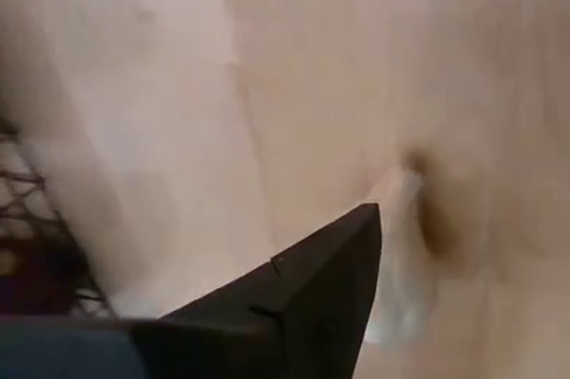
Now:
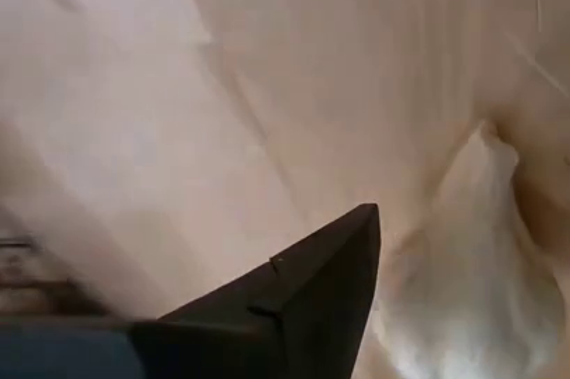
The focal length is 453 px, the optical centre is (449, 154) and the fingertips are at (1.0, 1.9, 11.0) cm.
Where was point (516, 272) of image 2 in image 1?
[412, 271]
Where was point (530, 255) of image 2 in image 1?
[424, 260]
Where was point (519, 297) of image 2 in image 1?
[410, 291]
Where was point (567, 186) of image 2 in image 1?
[459, 213]
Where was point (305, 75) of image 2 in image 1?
[294, 97]
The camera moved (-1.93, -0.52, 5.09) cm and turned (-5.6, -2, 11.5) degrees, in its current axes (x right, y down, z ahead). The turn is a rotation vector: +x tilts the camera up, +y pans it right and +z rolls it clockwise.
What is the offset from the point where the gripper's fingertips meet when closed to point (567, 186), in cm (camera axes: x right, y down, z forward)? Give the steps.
Same point in image 1: (459, 213)
Lens distortion: small
With the camera's turn undone = (459, 213) rotated by (5.6, 2, -11.5) degrees = (482, 164)
Disparity in x = 482 - 567 = -85 px
Pixels from centre = 482 - 449 = 33 px
Depth = (focal length × move right - pixels from centre × move ahead) / disparity = (453 × (-1.93) - 33 × 5.09) / (-85) = (-874.29 - 167.97) / (-85) = -1042.26 / (-85) = 12.3 cm
Right of the camera = (x - centre x) × depth / focal length = (567 - 449) × 12.3 / 453 = 3.2 cm
Down from the camera = (y - centre y) × depth / focal length = (186 - 154) × 12.3 / 453 = 0.9 cm
From the fingertips = (right, down, depth) - fingertips = (3.2, 0.9, 12.3) - (1.0, 1.9, 11.0) = (2.2, -1.0, 1.3) cm
Between the fingers? no
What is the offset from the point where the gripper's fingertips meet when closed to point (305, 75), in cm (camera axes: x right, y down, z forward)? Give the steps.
Same point in image 1: (294, 97)
Lens distortion: small
With the camera's turn undone = (294, 97) rotated by (5.6, 2, -11.5) degrees = (297, 83)
Disparity in x = 297 - 305 = -8 px, too small to triangulate
Estimated depth ≈ 11.3 cm
Right of the camera = (x - centre x) × depth / focal length = (305 - 449) × 11.3 / 453 = -3.6 cm
Down from the camera = (y - centre y) × depth / focal length = (75 - 154) × 11.3 / 453 = -2.0 cm
From the fingertips = (right, down, depth) - fingertips = (-3.6, -2.0, 11.3) - (1.0, 1.9, 11.0) = (-4.6, -3.9, 0.3) cm
Between the fingers? no
